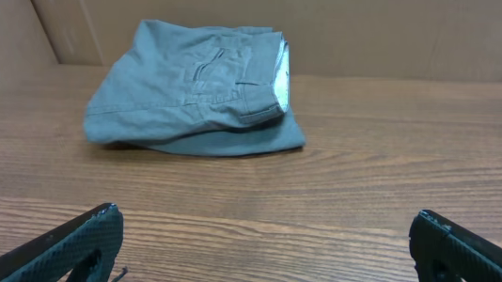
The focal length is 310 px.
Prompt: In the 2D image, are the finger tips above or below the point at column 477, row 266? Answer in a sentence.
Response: The finger tips appear above the point at column 477, row 266 in the 2D image.

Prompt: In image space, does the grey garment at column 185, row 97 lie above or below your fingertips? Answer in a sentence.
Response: The grey garment at column 185, row 97 appears above the fingertips in the shot.

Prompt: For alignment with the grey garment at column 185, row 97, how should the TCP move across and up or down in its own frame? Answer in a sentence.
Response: To center the grey garment at column 185, row 97 on the tool axis, the gripper moves 103 mm left and 75 mm down.

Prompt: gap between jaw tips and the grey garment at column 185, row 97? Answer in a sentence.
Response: The fingertips are 303 mm from the grey garment at column 185, row 97.

